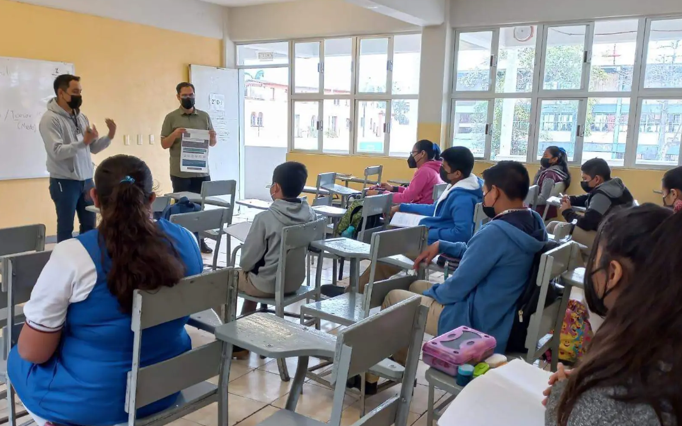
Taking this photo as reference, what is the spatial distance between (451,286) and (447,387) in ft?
1.94

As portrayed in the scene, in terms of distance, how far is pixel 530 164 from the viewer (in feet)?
21.2

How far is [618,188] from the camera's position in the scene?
4.01 metres

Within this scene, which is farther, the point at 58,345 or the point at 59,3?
the point at 59,3

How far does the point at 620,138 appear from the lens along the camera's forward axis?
5.98 m

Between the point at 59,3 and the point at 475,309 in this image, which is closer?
the point at 475,309

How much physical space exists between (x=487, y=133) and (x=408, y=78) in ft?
4.38

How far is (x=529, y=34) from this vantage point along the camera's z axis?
633cm

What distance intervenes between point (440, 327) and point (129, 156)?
4.39 feet

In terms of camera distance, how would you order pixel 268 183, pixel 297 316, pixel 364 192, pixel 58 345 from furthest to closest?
pixel 268 183, pixel 364 192, pixel 297 316, pixel 58 345

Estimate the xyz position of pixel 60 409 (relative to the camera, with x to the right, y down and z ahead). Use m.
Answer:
(-0.78, 0.55, 1.52)

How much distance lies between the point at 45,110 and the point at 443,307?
5181 millimetres

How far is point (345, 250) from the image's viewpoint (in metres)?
2.82

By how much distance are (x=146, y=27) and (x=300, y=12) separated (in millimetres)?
2080

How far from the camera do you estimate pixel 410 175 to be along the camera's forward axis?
7214 millimetres

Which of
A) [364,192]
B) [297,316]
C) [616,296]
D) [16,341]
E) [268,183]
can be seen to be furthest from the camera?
[268,183]

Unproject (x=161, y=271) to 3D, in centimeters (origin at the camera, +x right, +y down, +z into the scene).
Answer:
(-49, 16, 150)

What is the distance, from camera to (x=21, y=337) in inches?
59.0

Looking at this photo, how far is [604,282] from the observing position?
0.99 meters

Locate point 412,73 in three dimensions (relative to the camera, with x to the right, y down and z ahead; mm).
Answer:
(960, -1856, 7201)

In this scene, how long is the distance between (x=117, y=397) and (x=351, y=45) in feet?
22.0

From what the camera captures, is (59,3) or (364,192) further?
(59,3)

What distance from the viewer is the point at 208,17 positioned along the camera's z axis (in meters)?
7.89
